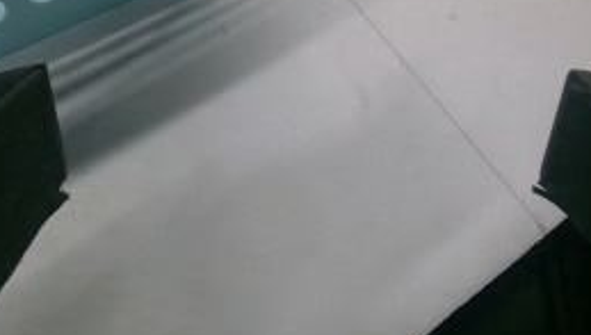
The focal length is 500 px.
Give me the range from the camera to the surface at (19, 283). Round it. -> 12 cm
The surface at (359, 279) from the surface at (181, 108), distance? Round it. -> 7 cm
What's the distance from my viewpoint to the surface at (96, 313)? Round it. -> 12 cm
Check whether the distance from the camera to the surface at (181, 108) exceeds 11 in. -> no
